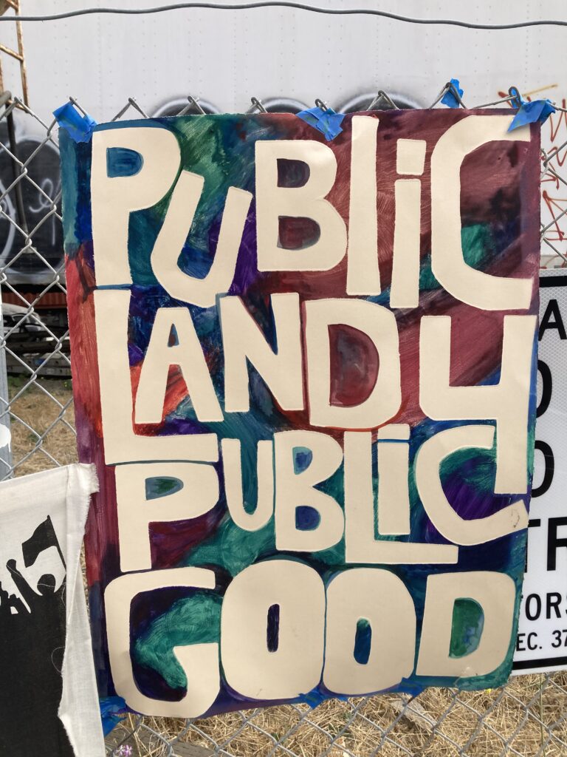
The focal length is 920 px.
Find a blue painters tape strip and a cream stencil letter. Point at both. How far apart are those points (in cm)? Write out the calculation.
Blue painters tape strip: pixel (323, 121), depth ~ 103.4 cm
Cream stencil letter: pixel (450, 217), depth ~ 106.1 cm
Offset in the image plane ~ 18.1 cm
Depth offset = 106.1 - 103.4 = 2.7 cm
Straight-line distance = sqrt(offset in the image plane**2 + depth offset**2) = sqrt(18.1**2 + 2.7**2) = 18.3 cm
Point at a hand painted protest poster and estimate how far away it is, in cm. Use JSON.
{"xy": [302, 401], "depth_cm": 107.6}
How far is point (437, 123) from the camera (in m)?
1.052
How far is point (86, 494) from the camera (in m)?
1.077
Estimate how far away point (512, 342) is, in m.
1.084
